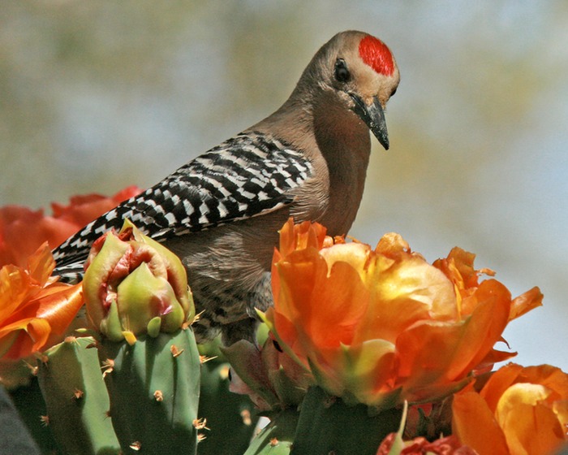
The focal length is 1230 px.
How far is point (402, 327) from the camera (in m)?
0.448
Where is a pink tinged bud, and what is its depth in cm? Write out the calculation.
Position in the image: (135, 287)
Edges: (98, 243), (173, 331)
Apparent size = sqrt((173 - 98)^2 + (331 - 243)^2) = 116 px
Physical size: about 4.4 cm
Depth = focal length * physical size / apparent size = 1230 * 4.4 / 116 = 46.7 cm
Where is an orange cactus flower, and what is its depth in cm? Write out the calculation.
Position in the image: (386, 317)
Edges: (274, 292), (513, 353)
Apparent size = sqrt((513 - 274)^2 + (353 - 292)^2) = 247 px
Physical size: about 9.0 cm
Depth = focal length * physical size / apparent size = 1230 * 9.0 / 247 = 44.8 cm
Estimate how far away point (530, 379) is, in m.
0.463
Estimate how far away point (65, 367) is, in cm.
50.8
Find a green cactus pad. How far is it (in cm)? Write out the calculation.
Position in the image: (154, 392)
Edges: (148, 335), (161, 452)
Apparent size = sqrt((161 - 148)^2 + (452 - 335)^2) = 118 px
Physical size: about 4.6 cm
Depth = focal length * physical size / apparent size = 1230 * 4.6 / 118 = 47.9 cm
